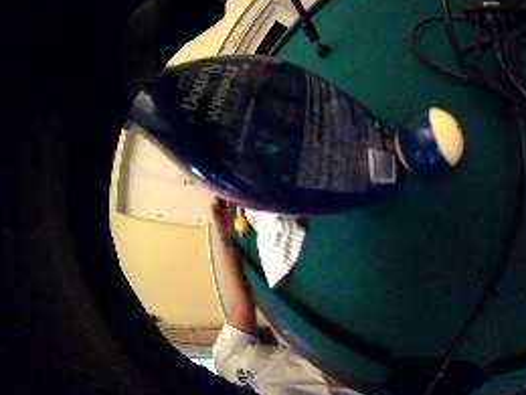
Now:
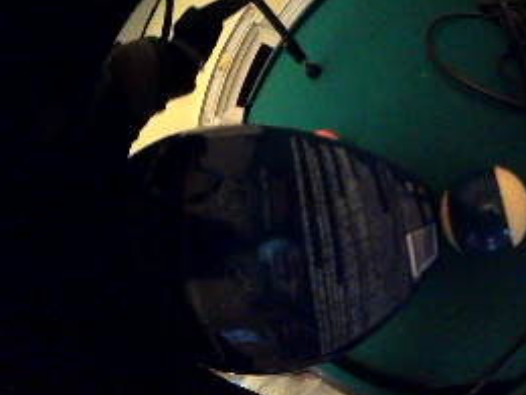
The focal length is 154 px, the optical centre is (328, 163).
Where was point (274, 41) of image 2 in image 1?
[289, 21]
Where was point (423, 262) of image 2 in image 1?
[382, 177]
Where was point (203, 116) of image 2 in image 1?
hidden
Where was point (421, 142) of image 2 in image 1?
[394, 107]
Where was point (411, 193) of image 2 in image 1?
[377, 128]
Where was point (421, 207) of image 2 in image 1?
[384, 141]
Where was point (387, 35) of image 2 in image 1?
[387, 28]
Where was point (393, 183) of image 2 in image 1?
[362, 115]
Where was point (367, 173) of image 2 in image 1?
[347, 106]
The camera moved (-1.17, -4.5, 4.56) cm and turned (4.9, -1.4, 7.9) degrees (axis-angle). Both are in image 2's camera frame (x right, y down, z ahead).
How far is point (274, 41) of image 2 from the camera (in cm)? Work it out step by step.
Same point in image 1: (289, 21)
Lens distortion: too large to triangulate
Depth by eye ~ 210.7 cm
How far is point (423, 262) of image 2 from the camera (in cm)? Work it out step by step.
Same point in image 1: (382, 177)
Lens distortion: too large to triangulate
Depth by eye ~ 7.8 cm
